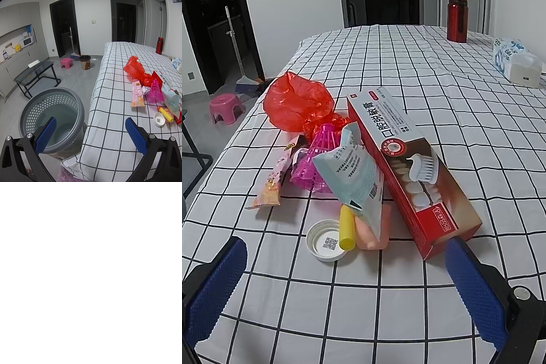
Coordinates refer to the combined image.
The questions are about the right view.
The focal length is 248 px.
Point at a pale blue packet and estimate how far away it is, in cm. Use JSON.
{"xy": [353, 170], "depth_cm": 18.3}
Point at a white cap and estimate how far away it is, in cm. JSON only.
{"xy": [327, 245], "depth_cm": 22.3}
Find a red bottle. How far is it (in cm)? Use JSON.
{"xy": [458, 16], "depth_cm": 63.6}
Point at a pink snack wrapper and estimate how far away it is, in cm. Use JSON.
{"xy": [274, 180], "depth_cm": 25.2}
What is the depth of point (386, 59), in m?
0.572
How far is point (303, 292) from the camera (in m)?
0.193
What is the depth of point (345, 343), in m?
0.158
